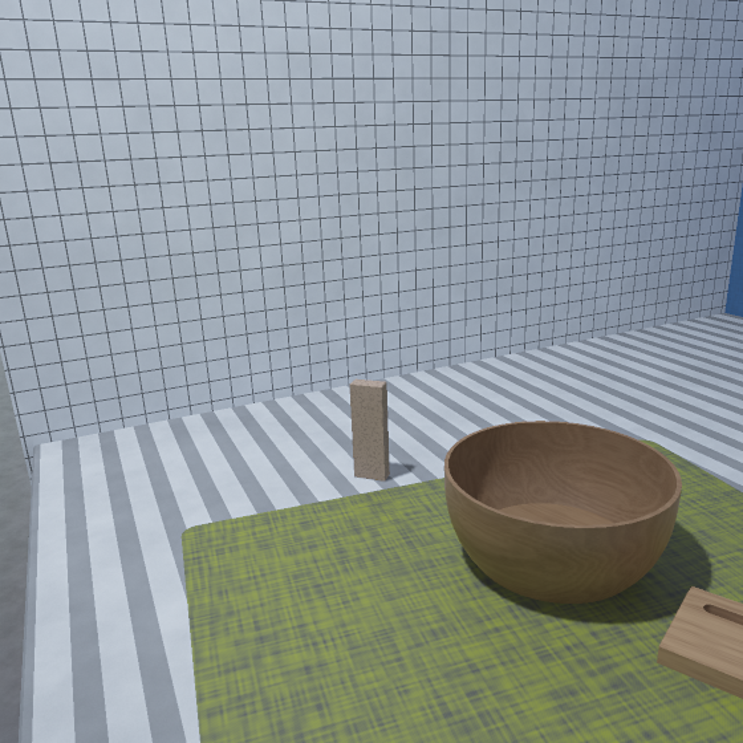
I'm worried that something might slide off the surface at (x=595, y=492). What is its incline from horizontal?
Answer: Approximately 64 deg
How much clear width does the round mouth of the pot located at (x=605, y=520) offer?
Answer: Approximately 15.0 cm
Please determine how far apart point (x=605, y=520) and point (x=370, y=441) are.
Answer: Approximately 20.0 cm
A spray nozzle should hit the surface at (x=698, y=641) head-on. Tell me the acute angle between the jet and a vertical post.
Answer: Approximately 0 deg
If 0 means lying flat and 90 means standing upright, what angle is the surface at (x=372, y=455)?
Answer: Approximately 90 deg
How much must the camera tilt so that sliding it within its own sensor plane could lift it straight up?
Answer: Approximately 19 deg
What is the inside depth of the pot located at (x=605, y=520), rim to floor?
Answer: Approximately 6.3 cm
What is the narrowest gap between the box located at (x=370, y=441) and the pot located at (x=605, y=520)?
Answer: Approximately 8.7 cm
